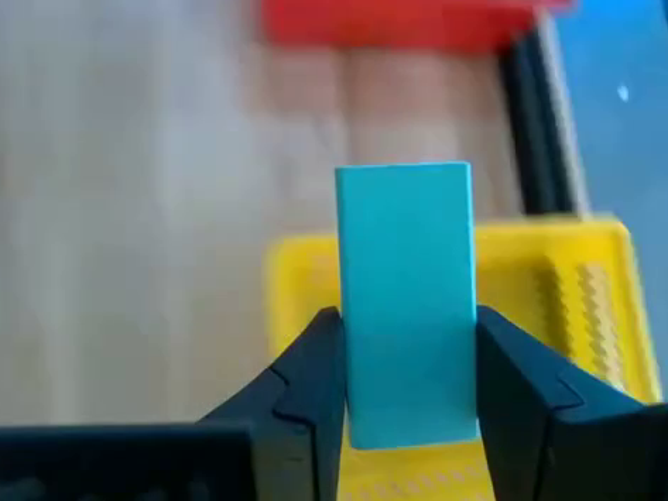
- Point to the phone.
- phone not found
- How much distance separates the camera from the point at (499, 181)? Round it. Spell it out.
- ten inches
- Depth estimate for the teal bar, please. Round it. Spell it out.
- four inches
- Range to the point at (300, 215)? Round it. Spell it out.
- nine inches
